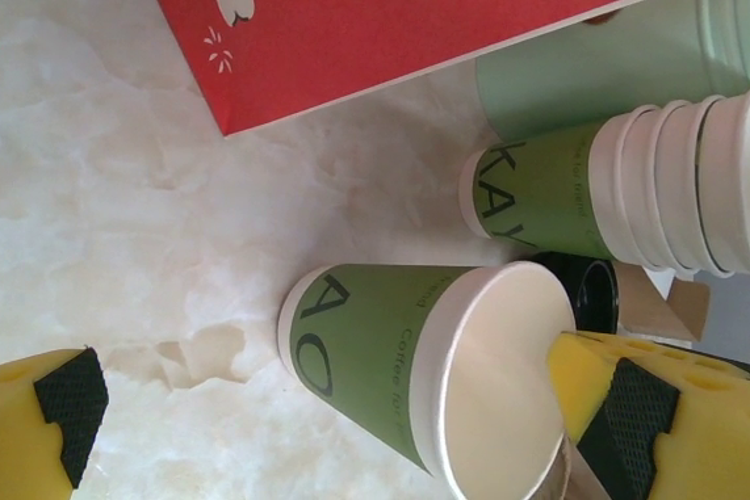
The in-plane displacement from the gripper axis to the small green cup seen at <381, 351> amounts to 0.9 centimeters to the right and 5.9 centimeters down.
